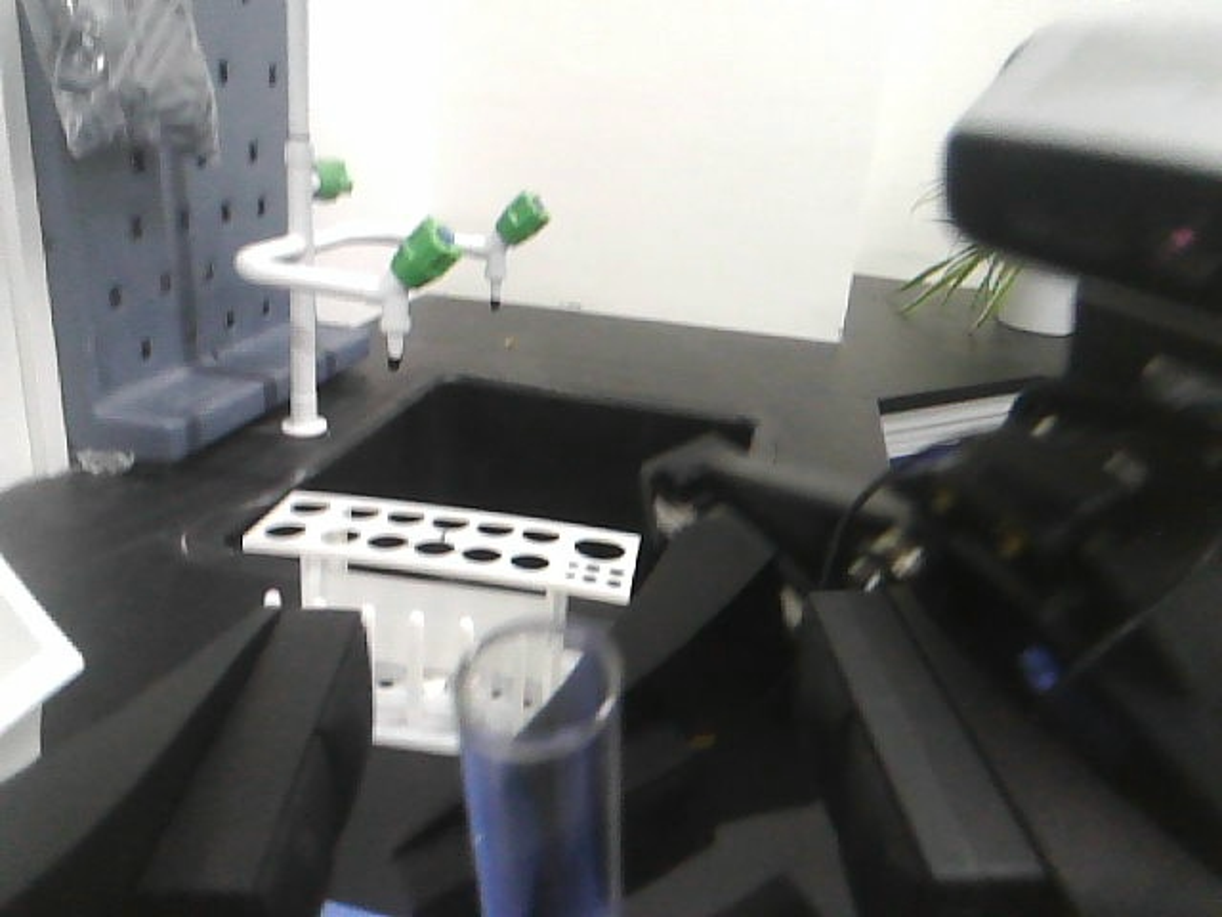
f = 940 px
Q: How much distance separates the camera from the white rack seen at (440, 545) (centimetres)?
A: 54.8
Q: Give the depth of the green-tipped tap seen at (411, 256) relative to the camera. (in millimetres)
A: 740
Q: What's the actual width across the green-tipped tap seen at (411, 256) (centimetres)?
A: 3.9
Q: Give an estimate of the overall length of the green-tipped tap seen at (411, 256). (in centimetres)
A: 5.6
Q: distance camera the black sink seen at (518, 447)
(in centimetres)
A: 116.8
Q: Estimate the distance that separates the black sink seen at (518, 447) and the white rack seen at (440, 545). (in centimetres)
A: 62.1
